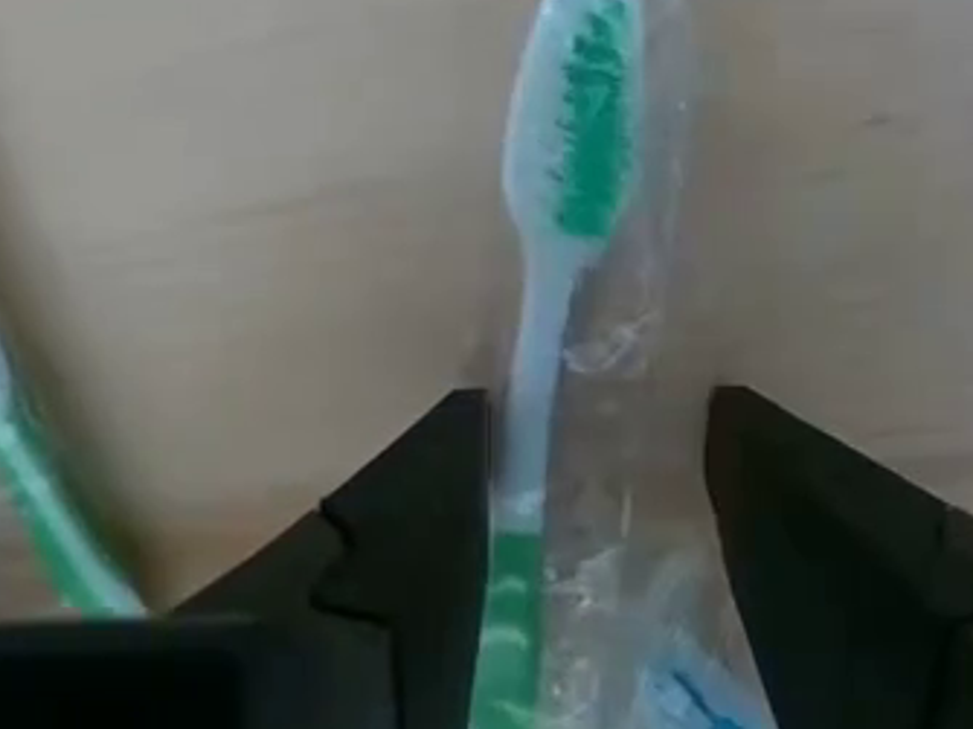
How far left/right, up/down and in/out from the fingertips is the green-and-white toothbrush located at column 573, row 132?
=> left by 0.1 in, then up by 1.4 in, then back by 0.1 in
